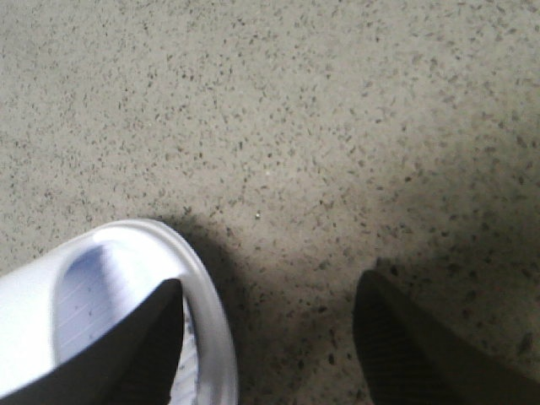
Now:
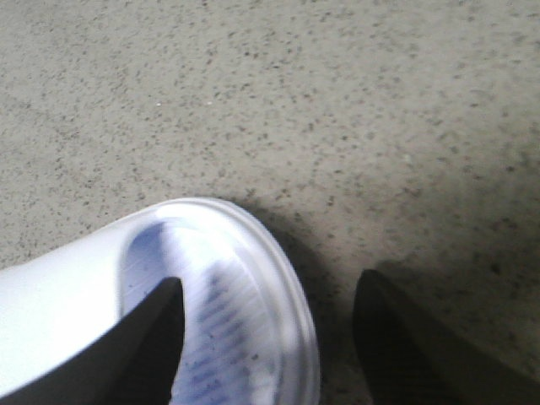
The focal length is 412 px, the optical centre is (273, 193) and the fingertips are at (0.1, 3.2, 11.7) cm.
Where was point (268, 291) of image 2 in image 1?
[193, 306]
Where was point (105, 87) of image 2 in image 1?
[54, 112]
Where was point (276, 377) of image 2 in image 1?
[197, 385]
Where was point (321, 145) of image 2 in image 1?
[249, 163]
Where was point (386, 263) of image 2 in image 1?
[304, 271]
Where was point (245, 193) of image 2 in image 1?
[182, 211]
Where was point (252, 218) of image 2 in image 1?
[179, 237]
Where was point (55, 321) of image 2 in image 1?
out of view
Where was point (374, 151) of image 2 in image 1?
[294, 166]
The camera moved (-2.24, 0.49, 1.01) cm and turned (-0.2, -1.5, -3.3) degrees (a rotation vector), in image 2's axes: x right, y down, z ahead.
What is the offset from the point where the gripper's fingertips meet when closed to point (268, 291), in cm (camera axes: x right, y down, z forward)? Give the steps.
Match in image 1: (193, 306)
Lens distortion: small
Without the rotation = (193, 306) rotated by (0.2, 1.5, 3.3) degrees = (198, 299)
Shift in x = 198 − 268 = -70 px
Pixels from centre = 198 − 273 = -75 px
Depth = (focal length × move right − pixels from centre × move ahead) ÷ shift = (412 × (-2.24) − (-75) × 1.01) ÷ (-70) = (-922.88 − (-75.75)) ÷ (-70) = -847.13 ÷ (-70) = 12.1 cm
Right of the camera = (x − centre x) × depth ÷ focal length = (268 − 273) × 12.1 ÷ 412 = -0.1 cm
Down from the camera = (y − centre y) × depth ÷ focal length = (291 − 193) × 12.1 ÷ 412 = 2.9 cm
Offset = (right, down, depth) − fingertips = (-0.1, 2.9, 12.1) − (0.1, 3.2, 11.7) = (-0.2, -0.3, 0.4) cm
Between the fingers? yes
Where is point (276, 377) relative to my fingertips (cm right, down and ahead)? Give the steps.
Match in image 1: (197, 385)
Lens distortion: small
Without the rotation = (197, 385) rotated by (0.2, 1.5, 3.3) degrees = (197, 378)
Shift in x = 197 − 276 = -79 px
Pixels from centre = 197 − 273 = -76 px
Depth = (focal length × move right − pixels from centre × move ahead) ÷ shift = (412 × (-2.24) − (-76) × 1.01) ÷ (-79) = (-922.88 − (-76.76)) ÷ (-79) = -846.12 ÷ (-79) = 10.7 cm
Right of the camera = (x − centre x) × depth ÷ focal length = (276 − 273) × 10.7 ÷ 412 = 0.1 cm
Down from the camera = (y − centre y) × depth ÷ focal length = (377 − 193) × 10.7 ÷ 412 = 4.8 cm
Offset = (right, down, depth) − fingertips = (0.1, 4.8, 10.7) − (0.1, 3.2, 11.7) = (0.0, 1.6, -1.0) cm
Between the fingers? maybe
